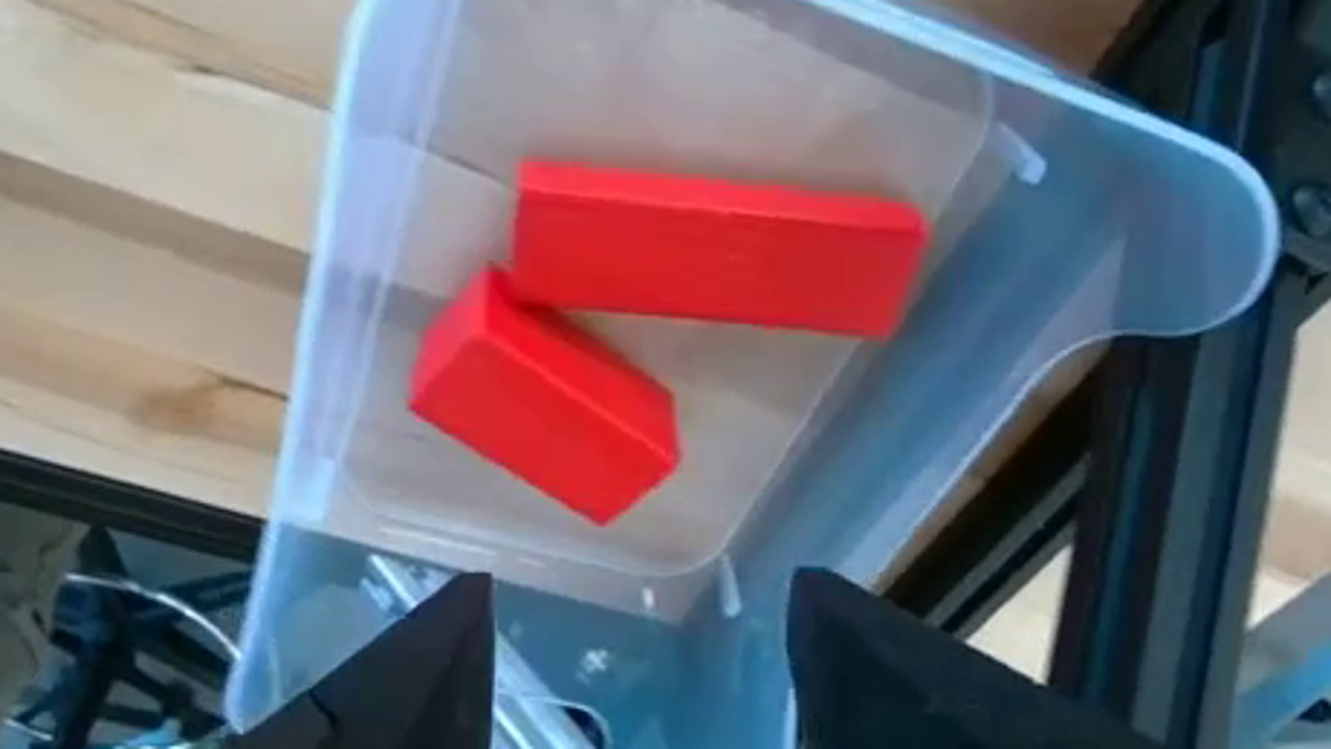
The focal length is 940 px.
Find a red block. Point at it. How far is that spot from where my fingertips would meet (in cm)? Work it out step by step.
Where the fingertips would meet: at (648, 608), depth ≈ 10.9 cm
Red block: at (522, 386), depth ≈ 21.1 cm
Forward = object depth - fingertip depth = 21.1 - 10.9 = 10.2 cm
Right of the fingertips ≈ -1.9 cm
Down from the fingertips ≈ -3.3 cm
Total distance = √(forward² + right² + down²) = √(10.2² + (-1.9)² + (-3.3)²) = 10.9 cm
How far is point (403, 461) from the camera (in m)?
0.267
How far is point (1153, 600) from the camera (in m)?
0.152
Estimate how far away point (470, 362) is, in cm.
20.8
